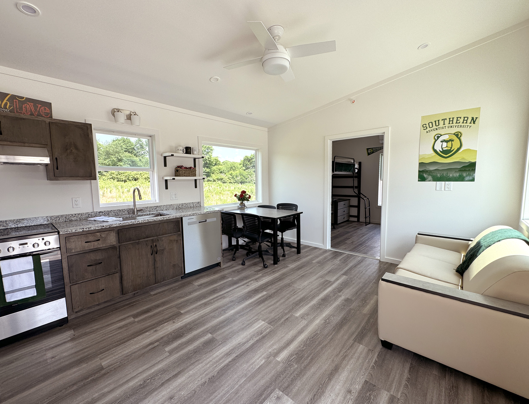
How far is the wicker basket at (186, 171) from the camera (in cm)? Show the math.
Edge pixels: (174, 171), (196, 171)
True size ≈ 35.3 cm
Apparent size = 196 - 174 = 22 px
Focal length ≈ 230 px
Distance from the camera = focal length * true size / apparent size = 230 * 35.3 / 22 = 369.0 cm
